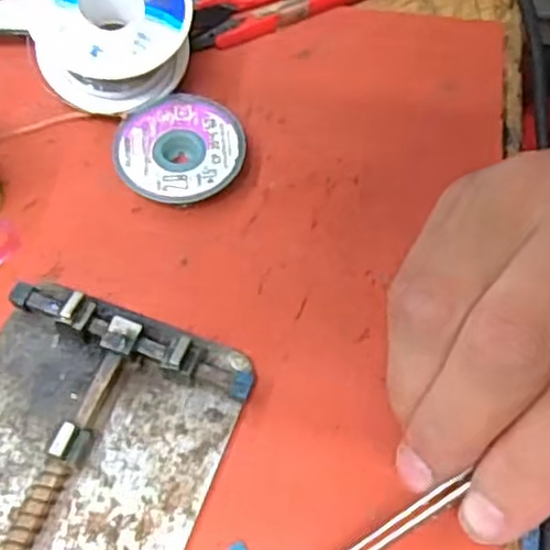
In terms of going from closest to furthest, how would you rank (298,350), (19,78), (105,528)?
(105,528) → (298,350) → (19,78)

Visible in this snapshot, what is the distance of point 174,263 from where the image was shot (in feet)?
0.808

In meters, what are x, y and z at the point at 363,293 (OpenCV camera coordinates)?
(0.029, 0.005, 0.242)

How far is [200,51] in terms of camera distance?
0.283 meters

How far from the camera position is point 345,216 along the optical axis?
0.836 feet

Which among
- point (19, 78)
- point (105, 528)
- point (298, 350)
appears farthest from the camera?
point (19, 78)

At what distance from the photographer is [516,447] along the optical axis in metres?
0.176

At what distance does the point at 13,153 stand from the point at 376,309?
14.1cm

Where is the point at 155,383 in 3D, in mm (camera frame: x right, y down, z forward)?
(-36, 32, 225)

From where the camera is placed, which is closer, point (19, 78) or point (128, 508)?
point (128, 508)

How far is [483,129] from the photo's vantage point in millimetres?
273

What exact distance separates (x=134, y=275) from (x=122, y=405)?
4.4cm

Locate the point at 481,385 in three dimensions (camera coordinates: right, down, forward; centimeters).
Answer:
(4.7, 2.5, 17.1)

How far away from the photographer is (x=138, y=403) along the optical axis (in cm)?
22.3

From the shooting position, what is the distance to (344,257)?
248 mm

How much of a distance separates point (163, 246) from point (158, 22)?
7.5 cm

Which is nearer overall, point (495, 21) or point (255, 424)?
point (255, 424)

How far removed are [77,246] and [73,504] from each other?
0.275ft

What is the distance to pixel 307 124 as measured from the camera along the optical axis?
0.273m

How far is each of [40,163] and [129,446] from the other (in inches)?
4.30

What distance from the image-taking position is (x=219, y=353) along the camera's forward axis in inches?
9.06

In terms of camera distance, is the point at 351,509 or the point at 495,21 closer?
the point at 351,509

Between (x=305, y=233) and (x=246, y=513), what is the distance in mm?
92
